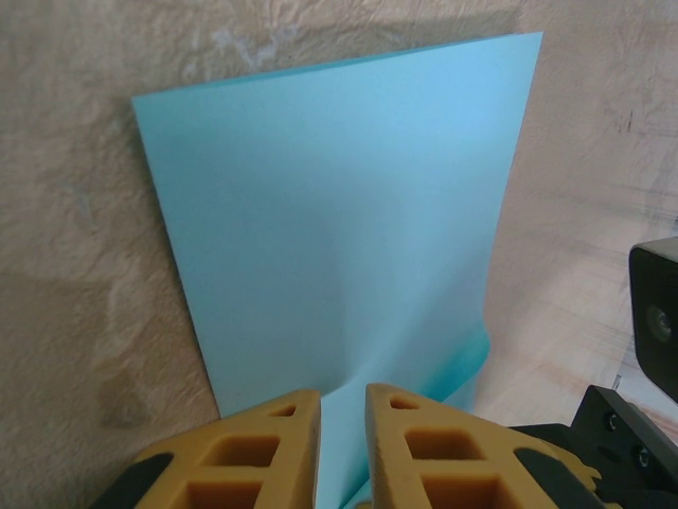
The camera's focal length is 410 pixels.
Query: What's the camera depth reading for the spot at (259, 365)? Reply in plain English.
Result: From the lens, the spot at (259, 365) is about 3.0 inches away.
Query: Checking: how far is the spot at (451, 493) from my camera right now? Reply in plain English.
Result: The spot at (451, 493) has a depth from the camera of 2.3 inches.
Query: So how far away from us is the spot at (640, 55) in this picture? Reply in plain English.
Result: The camera is separated from the spot at (640, 55) by 7.4 inches.
Query: For this image, determine the depth of the spot at (504, 275). Reply in plain English.
Result: Looking through the camera, the spot at (504, 275) is about 6.0 inches away.
Query: Based on this photo, what's the distance between the spot at (599, 426) and the spot at (670, 122)? Reply in plain English.
Result: The Euclidean distance from the spot at (599, 426) to the spot at (670, 122) measures 10.0 inches.
Query: What depth would a depth sensor at the camera report for the spot at (670, 122)? Reply in plain English.
Result: By my estimate, the spot at (670, 122) is 11.2 inches from the camera.
Query: So how far away from us is the spot at (468, 287) in this picture? Reply in plain English.
Result: Seen from the camera, the spot at (468, 287) lies at a depth of 5.2 inches.
